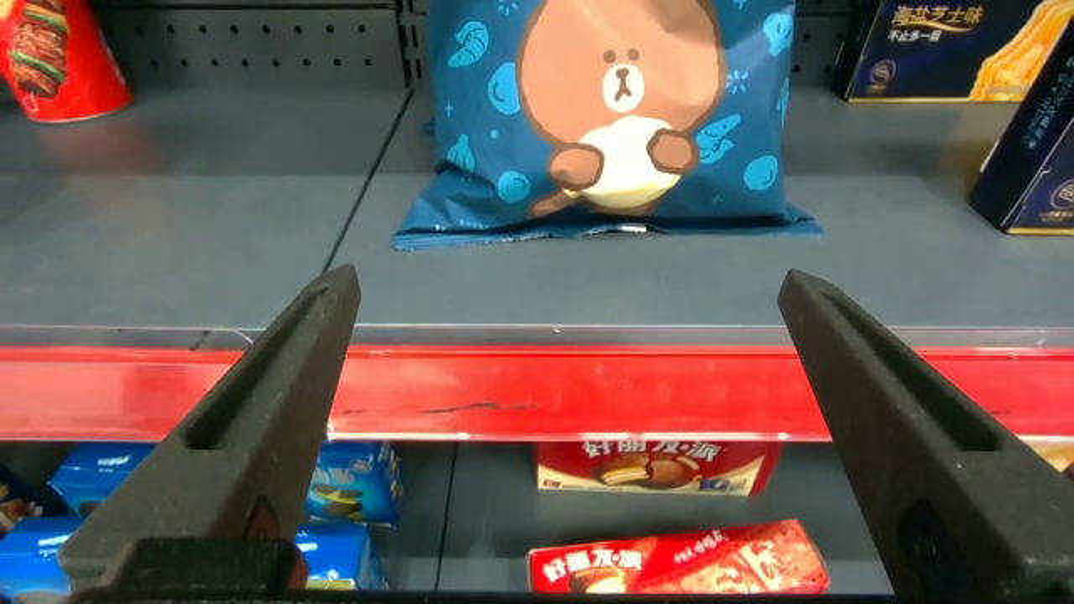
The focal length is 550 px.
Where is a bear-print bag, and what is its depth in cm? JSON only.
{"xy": [613, 99], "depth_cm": 26.0}
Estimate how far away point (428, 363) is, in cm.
23.5
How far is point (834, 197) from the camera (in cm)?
31.8
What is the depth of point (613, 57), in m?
0.253
